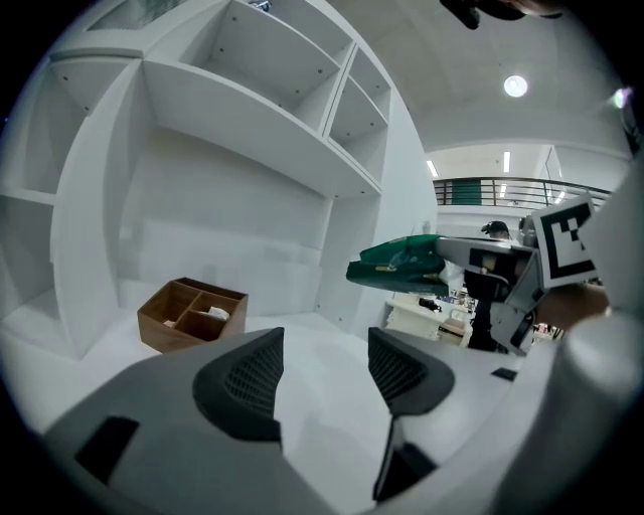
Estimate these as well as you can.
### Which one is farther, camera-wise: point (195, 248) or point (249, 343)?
point (195, 248)

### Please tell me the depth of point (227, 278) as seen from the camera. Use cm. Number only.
43

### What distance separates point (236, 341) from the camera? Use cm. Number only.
7

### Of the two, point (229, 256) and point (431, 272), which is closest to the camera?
point (431, 272)

